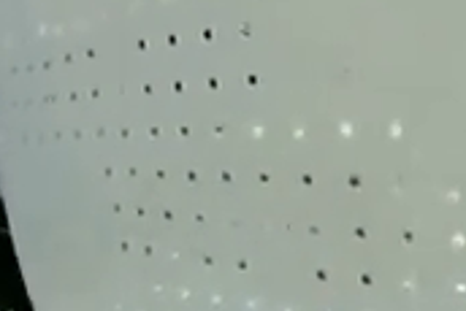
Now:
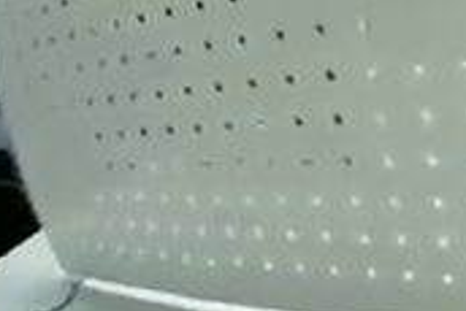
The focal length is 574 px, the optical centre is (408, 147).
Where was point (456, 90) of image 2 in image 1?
out of view
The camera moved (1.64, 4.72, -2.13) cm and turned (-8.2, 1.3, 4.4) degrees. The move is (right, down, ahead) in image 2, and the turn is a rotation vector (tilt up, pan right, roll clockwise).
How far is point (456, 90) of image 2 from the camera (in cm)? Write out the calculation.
Same point in image 1: out of view, so can't triangulate
Depth ≈ 29.1 cm
